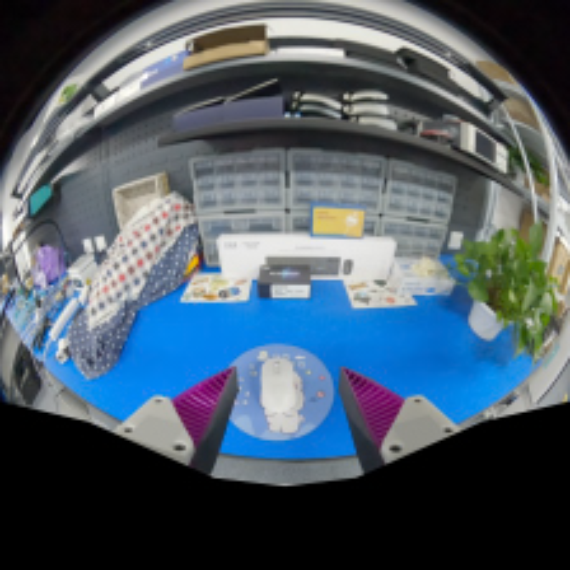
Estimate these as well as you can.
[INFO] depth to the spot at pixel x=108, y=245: 87.4 cm
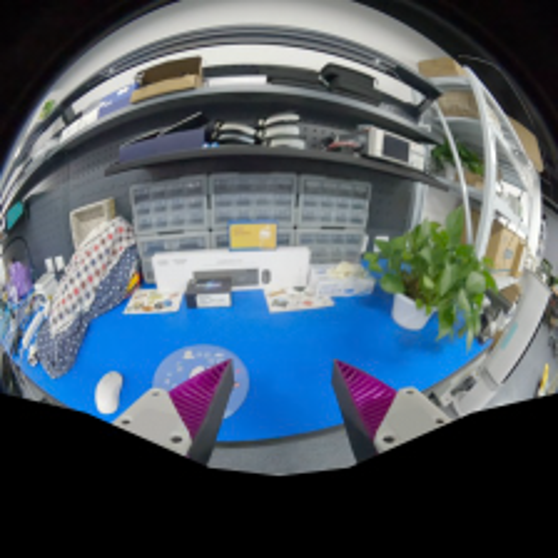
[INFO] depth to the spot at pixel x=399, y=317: 58.4 cm
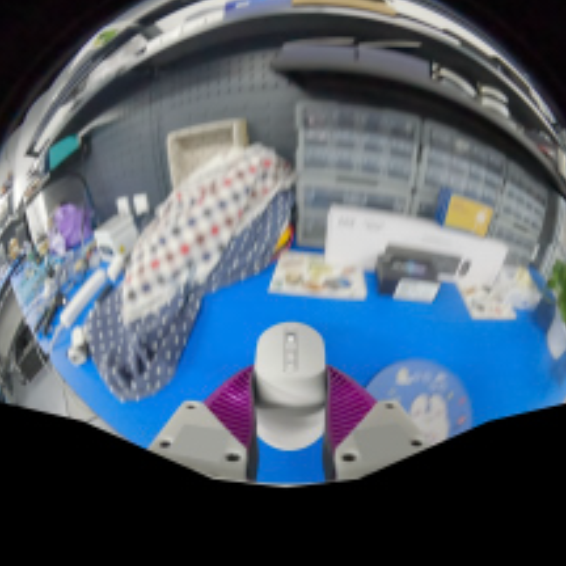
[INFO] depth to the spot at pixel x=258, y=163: 48.4 cm
